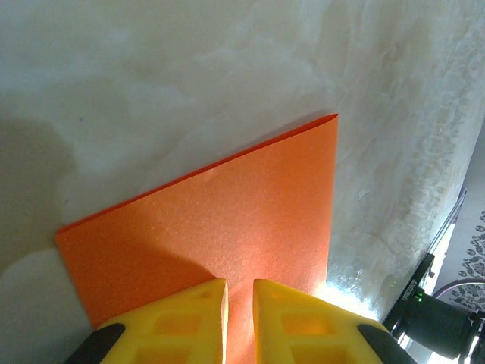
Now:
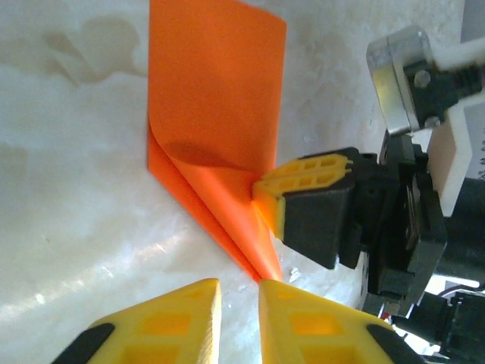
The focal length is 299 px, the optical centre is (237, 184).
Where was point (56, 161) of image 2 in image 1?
out of view
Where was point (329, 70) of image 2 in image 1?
[403, 84]
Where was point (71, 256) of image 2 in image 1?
out of view
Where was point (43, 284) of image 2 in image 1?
out of view
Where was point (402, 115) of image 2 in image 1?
moved
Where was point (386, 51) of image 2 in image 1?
moved
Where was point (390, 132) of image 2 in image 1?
moved
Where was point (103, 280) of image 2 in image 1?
out of view
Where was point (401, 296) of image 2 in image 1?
moved
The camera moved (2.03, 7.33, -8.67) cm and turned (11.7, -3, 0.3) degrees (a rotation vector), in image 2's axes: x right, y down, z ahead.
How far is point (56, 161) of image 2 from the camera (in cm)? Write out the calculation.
Same point in image 1: out of view, so can't triangulate
Depth ≈ 12.3 cm
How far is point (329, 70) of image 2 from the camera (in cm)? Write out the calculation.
Same point in image 1: (403, 84)
Lens distortion: small
With the camera's turn undone = (403, 84) rotated by (-11.7, 3, -0.3) degrees = (415, 146)
Disparity in x = 415 − 329 = 86 px
Pixels from centre = 415 − 237 = 178 px
Depth = (focal length × move right − pixels from centre × move ahead) / disparity = (299 × 2.03 − 178 × (-8.67)) / 86 = (606.97 − (-1543.26)) / 86 = 2150.23 / 86 = 25.0 cm
